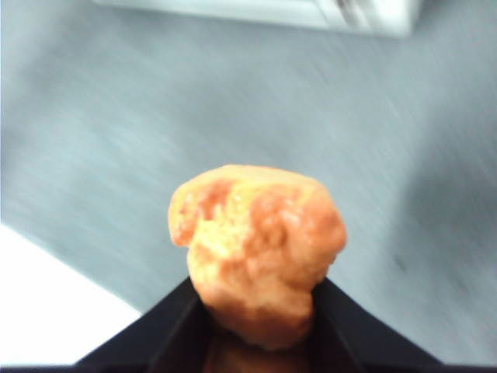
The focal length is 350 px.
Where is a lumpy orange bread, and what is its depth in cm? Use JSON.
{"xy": [261, 229], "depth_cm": 8.3}
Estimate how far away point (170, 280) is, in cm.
33.2
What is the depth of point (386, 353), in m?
0.069
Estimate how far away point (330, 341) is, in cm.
8.1
